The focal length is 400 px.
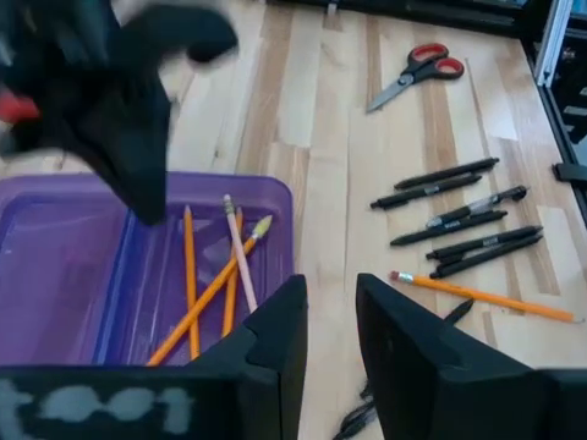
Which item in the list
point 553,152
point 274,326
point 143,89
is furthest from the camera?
point 553,152

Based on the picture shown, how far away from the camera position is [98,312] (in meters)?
0.33

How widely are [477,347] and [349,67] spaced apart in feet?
1.75

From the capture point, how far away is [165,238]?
374 mm

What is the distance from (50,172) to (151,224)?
0.21 metres

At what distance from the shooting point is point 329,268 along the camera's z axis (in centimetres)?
37.8

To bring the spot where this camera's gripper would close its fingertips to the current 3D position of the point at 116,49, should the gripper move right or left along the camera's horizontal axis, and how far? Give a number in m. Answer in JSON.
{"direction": "left", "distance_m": 0.101}

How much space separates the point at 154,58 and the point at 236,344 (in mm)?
175

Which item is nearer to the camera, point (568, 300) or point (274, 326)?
point (274, 326)

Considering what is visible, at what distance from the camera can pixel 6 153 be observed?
26.6 cm

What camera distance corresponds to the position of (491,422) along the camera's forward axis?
0.04 m

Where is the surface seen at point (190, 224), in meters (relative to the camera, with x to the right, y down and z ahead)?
(-0.099, 0.004, 0.381)

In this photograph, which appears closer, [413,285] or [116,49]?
[116,49]

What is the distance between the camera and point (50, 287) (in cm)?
34.0

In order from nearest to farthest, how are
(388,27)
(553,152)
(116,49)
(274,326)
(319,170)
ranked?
(274,326)
(116,49)
(319,170)
(553,152)
(388,27)

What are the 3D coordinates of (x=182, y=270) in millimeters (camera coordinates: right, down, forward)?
(-100, 46, 360)

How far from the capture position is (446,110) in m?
0.52

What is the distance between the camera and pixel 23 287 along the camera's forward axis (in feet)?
1.11

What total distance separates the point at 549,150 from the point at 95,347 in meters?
0.55

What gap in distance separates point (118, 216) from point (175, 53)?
0.22 meters

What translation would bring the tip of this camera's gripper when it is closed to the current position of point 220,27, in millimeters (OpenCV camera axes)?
(-51, -123, 103)

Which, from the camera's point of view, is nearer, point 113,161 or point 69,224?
point 113,161

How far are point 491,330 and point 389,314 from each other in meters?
0.34

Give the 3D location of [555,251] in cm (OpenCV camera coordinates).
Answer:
(28.1, 3.3, 41.6)

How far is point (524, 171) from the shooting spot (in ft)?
1.56

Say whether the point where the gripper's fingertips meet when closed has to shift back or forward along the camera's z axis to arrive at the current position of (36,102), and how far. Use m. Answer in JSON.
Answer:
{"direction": "forward", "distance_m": 0.127}

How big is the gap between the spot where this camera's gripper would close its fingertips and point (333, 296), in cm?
26.1
